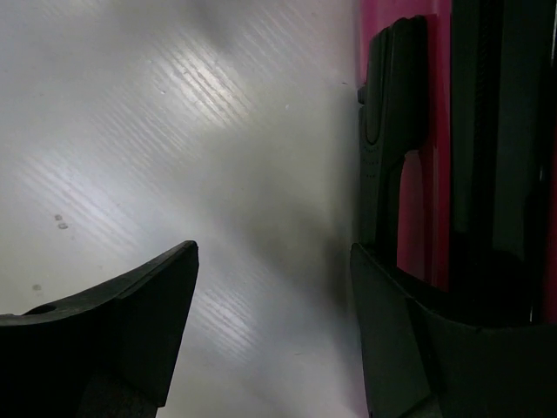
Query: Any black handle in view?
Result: yes
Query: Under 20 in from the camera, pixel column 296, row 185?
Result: yes
